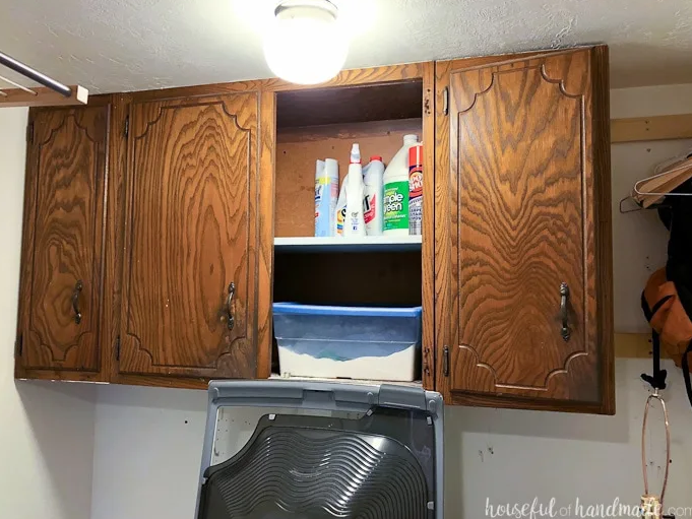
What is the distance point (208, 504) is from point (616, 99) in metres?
1.48

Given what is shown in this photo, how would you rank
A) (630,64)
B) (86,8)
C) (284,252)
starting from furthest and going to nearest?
(284,252), (630,64), (86,8)

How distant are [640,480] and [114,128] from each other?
1676mm

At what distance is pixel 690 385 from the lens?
1.29m

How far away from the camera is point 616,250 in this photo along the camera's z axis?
147 cm

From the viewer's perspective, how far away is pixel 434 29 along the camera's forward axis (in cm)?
113

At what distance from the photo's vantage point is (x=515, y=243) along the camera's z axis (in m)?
1.17

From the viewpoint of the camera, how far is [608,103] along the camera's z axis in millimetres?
1171

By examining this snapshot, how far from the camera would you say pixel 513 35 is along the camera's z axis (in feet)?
3.78

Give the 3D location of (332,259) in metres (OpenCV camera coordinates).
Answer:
(-0.04, 0.00, 1.65)

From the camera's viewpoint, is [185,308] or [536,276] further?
[185,308]

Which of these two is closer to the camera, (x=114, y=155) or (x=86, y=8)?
(x=86, y=8)

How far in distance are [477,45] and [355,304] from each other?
0.77 meters

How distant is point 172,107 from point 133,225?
33cm

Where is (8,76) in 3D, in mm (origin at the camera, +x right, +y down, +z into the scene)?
(-855, -463, 1369)

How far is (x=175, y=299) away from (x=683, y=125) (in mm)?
1402

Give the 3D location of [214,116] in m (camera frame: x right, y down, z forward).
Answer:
(-0.34, -0.37, 1.39)

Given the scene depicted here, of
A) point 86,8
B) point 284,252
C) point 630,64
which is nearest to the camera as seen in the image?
point 86,8

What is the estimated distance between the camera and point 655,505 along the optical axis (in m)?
1.28

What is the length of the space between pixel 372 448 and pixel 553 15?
37.9 inches

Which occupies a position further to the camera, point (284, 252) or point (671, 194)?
point (284, 252)

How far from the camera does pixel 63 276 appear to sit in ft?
4.79

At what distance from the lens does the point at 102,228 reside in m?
1.44
